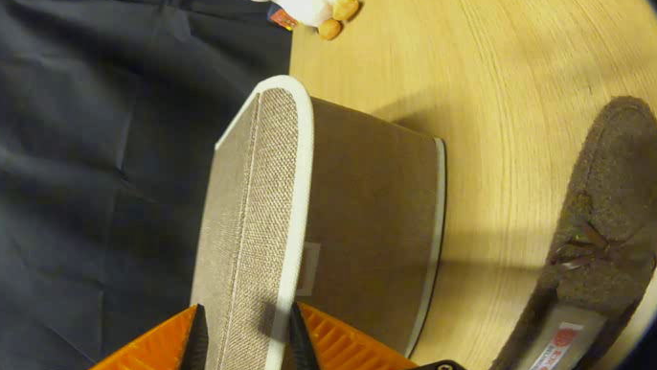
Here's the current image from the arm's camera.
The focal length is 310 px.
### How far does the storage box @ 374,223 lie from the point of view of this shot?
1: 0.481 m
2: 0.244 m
2

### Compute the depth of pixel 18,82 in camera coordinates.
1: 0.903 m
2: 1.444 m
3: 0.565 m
3

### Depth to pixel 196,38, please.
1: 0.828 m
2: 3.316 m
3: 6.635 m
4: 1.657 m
1

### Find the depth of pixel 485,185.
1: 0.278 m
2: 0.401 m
1

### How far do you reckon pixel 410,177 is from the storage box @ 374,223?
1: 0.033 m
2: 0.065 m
2

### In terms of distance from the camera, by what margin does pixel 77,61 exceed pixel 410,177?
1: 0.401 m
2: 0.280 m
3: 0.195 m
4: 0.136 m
1

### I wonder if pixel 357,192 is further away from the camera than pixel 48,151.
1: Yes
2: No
2

